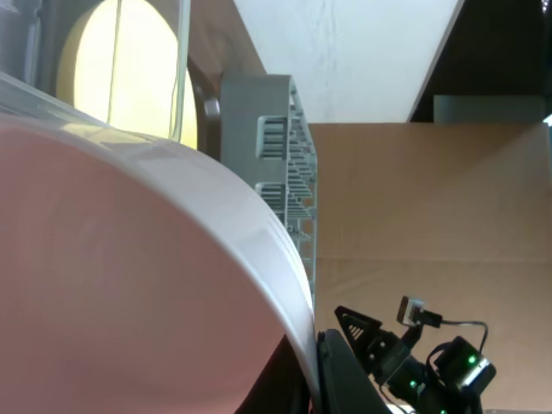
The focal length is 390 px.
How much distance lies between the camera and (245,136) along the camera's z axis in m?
0.551

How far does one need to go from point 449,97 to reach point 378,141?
246 millimetres

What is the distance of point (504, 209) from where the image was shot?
3.491ft

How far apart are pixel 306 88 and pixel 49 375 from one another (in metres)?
0.879

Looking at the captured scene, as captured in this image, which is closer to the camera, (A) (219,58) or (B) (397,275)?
(A) (219,58)

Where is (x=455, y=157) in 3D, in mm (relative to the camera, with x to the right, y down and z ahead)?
(525, -144, 1099)

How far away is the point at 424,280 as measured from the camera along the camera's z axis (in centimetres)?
109.1

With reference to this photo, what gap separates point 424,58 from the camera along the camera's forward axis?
78.9 centimetres

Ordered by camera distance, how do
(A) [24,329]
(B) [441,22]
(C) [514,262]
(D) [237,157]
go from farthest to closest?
(C) [514,262]
(B) [441,22]
(D) [237,157]
(A) [24,329]

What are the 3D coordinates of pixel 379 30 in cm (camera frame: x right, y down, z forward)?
(18.8, -31.9, 69.0)

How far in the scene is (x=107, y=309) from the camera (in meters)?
0.144

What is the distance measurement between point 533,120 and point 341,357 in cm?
126.9

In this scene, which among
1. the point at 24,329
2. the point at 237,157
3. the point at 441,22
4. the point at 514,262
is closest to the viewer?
the point at 24,329

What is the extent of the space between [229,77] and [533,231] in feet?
3.162

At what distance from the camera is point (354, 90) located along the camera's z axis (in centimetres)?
95.5

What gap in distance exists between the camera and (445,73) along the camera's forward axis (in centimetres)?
91.5

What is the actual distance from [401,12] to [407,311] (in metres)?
0.487

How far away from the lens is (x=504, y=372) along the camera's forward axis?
1.033 metres

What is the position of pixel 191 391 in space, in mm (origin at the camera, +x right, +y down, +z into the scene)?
(-32, 70, 149)

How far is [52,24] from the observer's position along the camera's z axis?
0.246m

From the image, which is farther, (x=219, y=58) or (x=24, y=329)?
(x=219, y=58)

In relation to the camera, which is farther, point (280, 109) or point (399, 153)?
point (399, 153)

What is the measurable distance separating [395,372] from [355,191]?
686 millimetres
